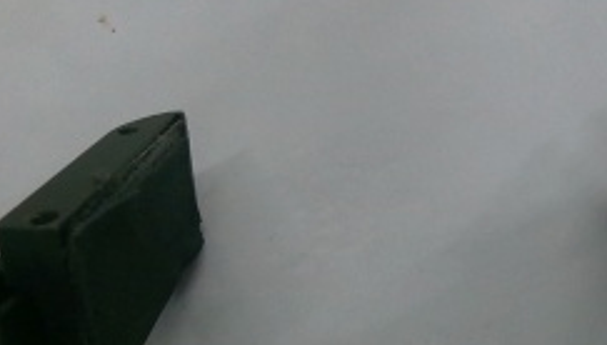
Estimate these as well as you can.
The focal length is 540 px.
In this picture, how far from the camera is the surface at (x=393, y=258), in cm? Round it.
10
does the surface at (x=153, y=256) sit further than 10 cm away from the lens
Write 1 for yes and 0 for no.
0
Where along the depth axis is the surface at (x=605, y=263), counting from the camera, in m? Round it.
0.09
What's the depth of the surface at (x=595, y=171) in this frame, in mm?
100
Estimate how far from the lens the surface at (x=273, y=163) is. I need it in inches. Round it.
4
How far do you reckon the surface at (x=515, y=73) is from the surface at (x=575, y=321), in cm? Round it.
5
